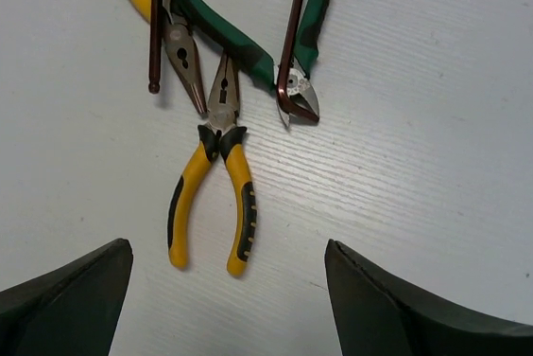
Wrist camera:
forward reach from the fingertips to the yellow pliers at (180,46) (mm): 170
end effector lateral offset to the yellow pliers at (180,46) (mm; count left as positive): 39
